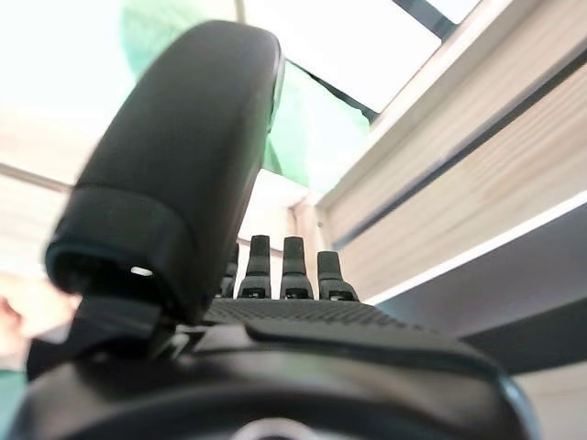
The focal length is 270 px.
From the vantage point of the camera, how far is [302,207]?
32.3 cm

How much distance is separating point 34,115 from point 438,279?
35.5cm

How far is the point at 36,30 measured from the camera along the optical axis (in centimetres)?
19.9

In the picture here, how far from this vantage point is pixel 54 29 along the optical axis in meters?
0.199

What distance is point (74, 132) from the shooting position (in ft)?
0.855

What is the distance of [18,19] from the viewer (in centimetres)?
19.3

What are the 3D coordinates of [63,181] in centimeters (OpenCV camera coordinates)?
(-17.3, -3.3, 23.5)

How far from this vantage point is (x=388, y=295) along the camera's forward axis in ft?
0.706

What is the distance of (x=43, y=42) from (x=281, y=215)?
0.829 ft

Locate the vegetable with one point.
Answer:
(320, 129)

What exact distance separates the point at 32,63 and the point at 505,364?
393 millimetres

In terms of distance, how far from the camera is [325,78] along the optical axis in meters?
0.221

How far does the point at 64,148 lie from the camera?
25.0cm

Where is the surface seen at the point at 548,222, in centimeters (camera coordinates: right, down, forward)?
(14.8, 0.1, 14.7)
